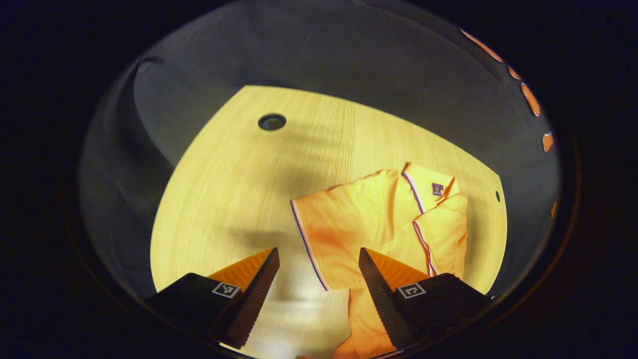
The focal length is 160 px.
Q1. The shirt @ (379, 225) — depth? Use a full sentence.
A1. The z-distance from the camera to the shirt @ (379, 225) is 23.3 centimetres.

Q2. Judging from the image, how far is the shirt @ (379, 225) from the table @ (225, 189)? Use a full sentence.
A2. The direct distance between the shirt @ (379, 225) and the table @ (225, 189) works out to 26.2 centimetres.

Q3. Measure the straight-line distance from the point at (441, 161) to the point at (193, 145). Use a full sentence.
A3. The Euclidean distance from the point at (441, 161) to the point at (193, 145) measures 59.4 centimetres.

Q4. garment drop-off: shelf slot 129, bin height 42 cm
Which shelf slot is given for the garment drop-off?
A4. Slot 129

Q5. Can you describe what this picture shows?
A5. A gripper with two dark and orange fingers reaches over a light wooden table where an orange garment with striped trim is lying.

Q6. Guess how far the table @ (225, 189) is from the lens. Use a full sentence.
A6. Along the camera's viewing axis, the table @ (225, 189) is 23.4 centimetres out.

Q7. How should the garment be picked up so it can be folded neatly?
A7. Pinch it gently by an edge or corner and lift slowly so the fabric doesn't bunch up.

